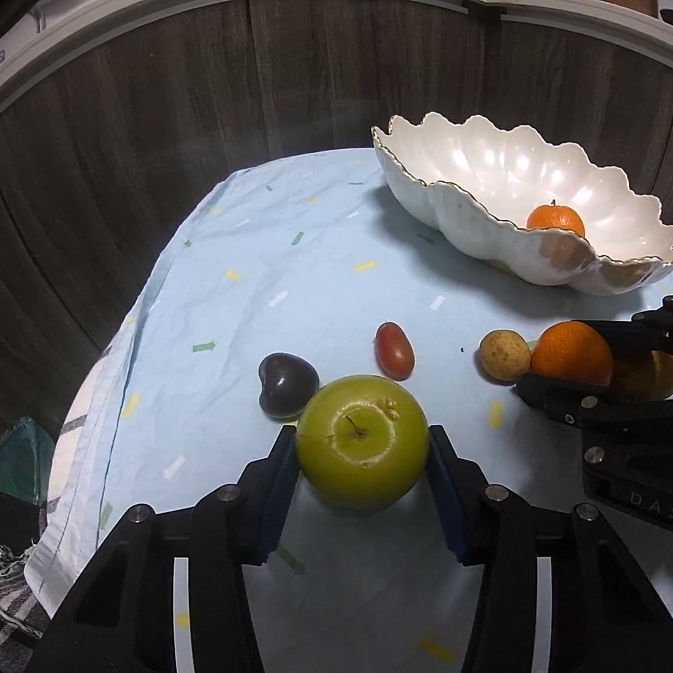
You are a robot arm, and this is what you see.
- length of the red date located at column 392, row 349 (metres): 0.030
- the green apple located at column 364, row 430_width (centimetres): 4.4
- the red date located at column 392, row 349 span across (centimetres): 1.8
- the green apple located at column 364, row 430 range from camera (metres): 0.098
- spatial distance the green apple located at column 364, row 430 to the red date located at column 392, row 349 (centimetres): 6.3
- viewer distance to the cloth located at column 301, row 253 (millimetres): 220
